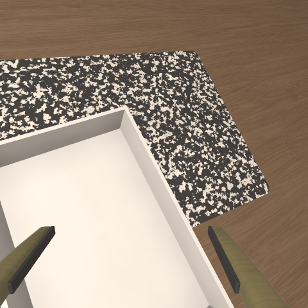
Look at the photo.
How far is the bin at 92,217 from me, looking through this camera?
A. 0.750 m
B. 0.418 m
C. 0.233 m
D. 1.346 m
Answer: C. 0.233 m
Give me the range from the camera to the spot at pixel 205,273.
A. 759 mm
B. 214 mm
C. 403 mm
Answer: B. 214 mm
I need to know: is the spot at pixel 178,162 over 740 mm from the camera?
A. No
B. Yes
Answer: A. No
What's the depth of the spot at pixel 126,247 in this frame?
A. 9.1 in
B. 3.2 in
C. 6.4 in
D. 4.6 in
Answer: A. 9.1 in
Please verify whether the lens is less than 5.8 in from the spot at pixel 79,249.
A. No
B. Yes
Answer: A. No
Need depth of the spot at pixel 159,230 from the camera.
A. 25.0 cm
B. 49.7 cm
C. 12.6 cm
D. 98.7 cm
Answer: A. 25.0 cm
